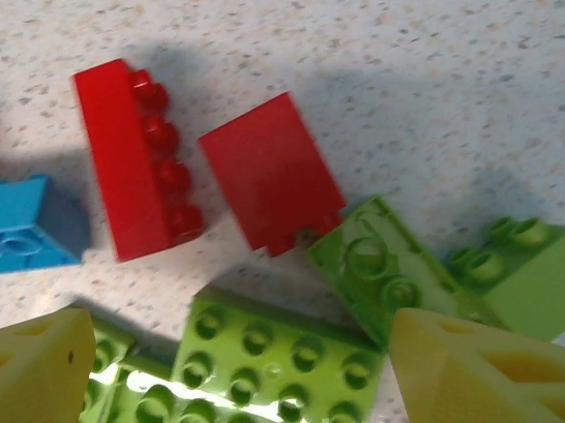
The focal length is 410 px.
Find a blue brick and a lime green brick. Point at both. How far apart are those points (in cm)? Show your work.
Blue brick: pixel (2, 227), depth ≈ 12.9 cm
Lime green brick: pixel (373, 262), depth ≈ 13.5 cm
Offset in the image plane ≈ 12.1 cm
Depth offset = 13.5 - 12.9 = 0.6 cm
Straight-line distance = √(offset in the image plane² + depth offset²) = √(12.1² + 0.6²) = 12.1 cm
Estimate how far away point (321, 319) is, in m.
0.145
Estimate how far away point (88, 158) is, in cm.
16.4
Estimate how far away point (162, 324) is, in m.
0.155
